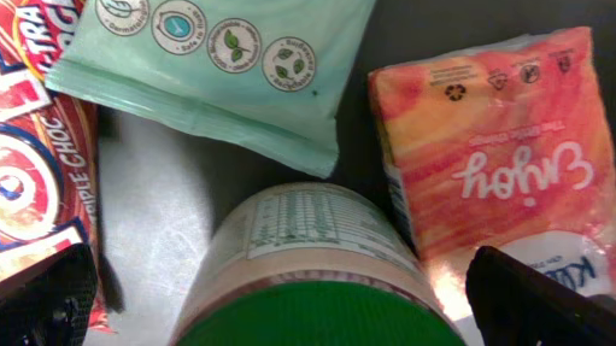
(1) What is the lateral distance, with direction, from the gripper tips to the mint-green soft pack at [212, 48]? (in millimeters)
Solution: 17 millimeters to the left
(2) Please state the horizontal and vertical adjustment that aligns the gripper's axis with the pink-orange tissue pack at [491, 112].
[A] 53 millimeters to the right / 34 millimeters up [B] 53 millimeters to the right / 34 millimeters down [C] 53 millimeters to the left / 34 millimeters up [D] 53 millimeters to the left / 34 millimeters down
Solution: A
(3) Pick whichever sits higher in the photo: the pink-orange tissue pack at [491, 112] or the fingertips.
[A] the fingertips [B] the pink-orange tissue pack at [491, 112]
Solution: B
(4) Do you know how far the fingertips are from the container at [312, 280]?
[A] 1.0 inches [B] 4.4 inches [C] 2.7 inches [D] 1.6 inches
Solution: A
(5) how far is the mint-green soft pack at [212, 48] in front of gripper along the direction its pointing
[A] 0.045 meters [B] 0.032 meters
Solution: B
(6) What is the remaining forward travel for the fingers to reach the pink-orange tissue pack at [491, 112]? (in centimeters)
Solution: 1.7 centimeters
